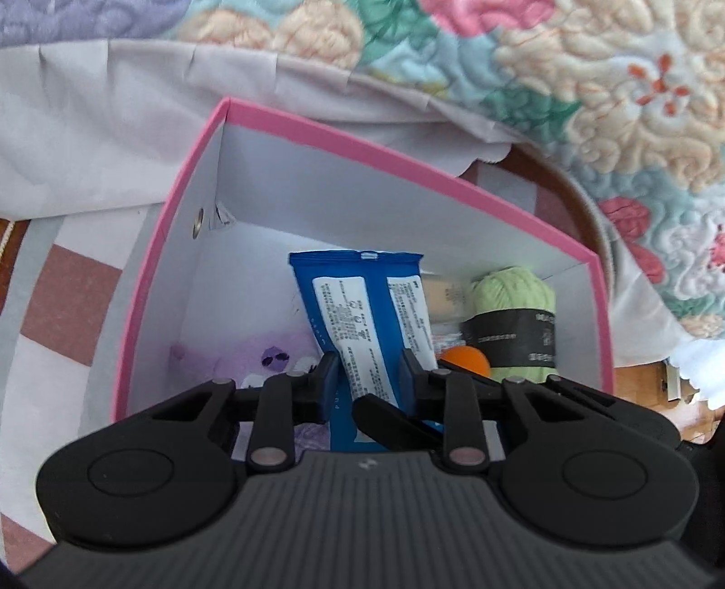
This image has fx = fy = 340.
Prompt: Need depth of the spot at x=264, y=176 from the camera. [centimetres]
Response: Approx. 18.3 cm.

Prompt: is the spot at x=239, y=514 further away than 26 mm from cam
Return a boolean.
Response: True

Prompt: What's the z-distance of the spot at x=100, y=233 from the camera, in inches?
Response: Approx. 7.2 in.

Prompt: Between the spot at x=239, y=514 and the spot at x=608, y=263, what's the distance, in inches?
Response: Approx. 12.0 in.

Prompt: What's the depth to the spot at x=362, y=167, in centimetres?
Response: Approx. 17.3 cm.

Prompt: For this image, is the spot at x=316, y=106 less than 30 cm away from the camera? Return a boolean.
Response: True

